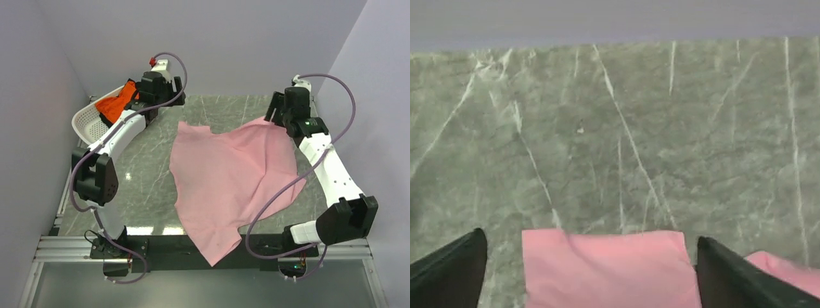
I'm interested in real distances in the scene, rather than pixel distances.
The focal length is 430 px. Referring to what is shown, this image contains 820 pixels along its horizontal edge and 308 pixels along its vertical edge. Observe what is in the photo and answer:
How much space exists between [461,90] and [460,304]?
1.014 feet

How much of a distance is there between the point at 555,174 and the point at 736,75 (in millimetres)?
239

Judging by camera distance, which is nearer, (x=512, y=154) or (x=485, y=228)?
(x=485, y=228)

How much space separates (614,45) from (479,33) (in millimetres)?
137

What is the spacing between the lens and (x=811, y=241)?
43.8 cm

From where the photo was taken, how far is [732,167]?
44.4 cm

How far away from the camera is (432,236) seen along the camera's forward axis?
1.130 ft

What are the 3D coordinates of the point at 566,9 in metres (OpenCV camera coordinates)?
(-0.044, -0.130, 0.396)

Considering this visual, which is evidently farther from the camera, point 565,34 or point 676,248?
point 565,34

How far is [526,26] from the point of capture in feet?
1.333

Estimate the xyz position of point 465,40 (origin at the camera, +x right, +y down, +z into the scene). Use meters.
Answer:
(-0.140, -0.106, 0.406)

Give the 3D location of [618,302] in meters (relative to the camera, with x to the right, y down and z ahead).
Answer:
(0.002, 0.131, 0.365)

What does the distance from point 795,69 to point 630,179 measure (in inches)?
10.08

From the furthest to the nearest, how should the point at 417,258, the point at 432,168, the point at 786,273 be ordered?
the point at 786,273 → the point at 432,168 → the point at 417,258

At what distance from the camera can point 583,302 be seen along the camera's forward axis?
35.7 cm

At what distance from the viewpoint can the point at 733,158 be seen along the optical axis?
1.469 feet

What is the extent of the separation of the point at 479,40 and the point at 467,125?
0.278 feet

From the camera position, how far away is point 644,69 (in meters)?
0.457

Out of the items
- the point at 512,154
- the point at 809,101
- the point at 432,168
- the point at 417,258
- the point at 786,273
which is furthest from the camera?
the point at 809,101

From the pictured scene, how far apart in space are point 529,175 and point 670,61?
201mm

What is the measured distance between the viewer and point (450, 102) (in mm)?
390

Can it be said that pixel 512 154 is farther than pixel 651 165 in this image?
No

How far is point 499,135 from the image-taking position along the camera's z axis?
391 mm
